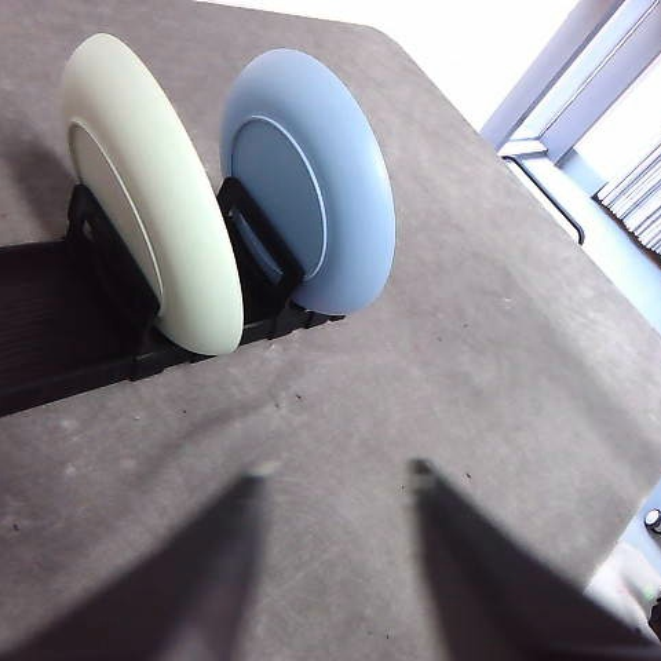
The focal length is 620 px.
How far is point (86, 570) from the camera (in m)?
0.343
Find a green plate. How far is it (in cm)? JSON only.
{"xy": [157, 193], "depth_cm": 29.9}
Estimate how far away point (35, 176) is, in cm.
49.3
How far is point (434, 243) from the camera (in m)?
0.741
